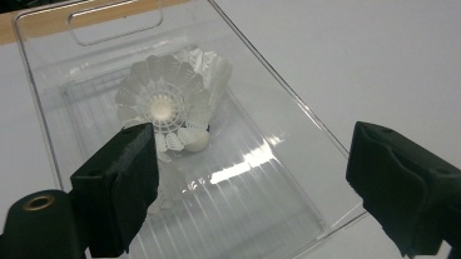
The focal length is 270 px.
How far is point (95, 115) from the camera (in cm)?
26.3
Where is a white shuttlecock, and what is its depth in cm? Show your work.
Position in the image: (174, 85)
Edges: (123, 81), (214, 111)
Apparent span = √((214 − 123)² + (111 − 81)²) = 96 px
Physical span ≈ 7.7 cm
Depth = focal length × physical span / apparent span = 270 × 7.7 / 96 = 21.7 cm
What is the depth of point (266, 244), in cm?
20.8
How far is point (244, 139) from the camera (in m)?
0.258
